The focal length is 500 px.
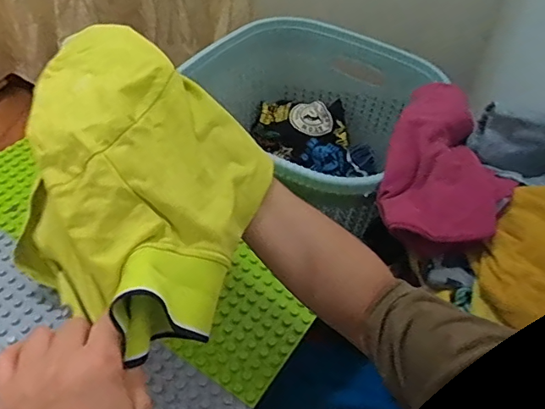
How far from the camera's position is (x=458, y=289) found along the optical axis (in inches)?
24.63

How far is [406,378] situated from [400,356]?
0.019 m

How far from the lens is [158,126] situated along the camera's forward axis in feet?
1.276

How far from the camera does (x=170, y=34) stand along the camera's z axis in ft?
3.476

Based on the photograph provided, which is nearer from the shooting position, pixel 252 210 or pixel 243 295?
pixel 252 210

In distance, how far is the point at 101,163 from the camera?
364 mm

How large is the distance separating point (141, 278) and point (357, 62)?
75.4cm

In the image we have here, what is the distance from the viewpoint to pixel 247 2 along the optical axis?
3.175 feet

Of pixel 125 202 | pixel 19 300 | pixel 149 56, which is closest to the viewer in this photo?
pixel 125 202

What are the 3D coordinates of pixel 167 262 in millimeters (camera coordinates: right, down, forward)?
(-75, 42, 363)

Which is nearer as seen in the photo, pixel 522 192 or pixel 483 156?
pixel 522 192

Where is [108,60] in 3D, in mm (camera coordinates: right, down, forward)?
(-133, -116, 404)

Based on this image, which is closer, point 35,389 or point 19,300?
point 35,389

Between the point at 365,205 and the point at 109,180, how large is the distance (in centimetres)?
43.2

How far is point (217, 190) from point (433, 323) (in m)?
0.198

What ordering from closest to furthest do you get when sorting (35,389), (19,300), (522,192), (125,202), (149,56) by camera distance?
(35,389) < (125,202) < (149,56) < (19,300) < (522,192)

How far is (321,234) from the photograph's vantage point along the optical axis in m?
0.440

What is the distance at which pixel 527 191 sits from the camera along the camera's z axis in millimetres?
644

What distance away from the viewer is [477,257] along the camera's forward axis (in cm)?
61.7

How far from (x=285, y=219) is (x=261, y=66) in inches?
27.41

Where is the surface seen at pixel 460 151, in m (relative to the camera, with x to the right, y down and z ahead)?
(0.264, -0.074, 0.704)

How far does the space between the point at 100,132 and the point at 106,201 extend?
0.167 feet

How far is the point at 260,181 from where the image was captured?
0.420 meters
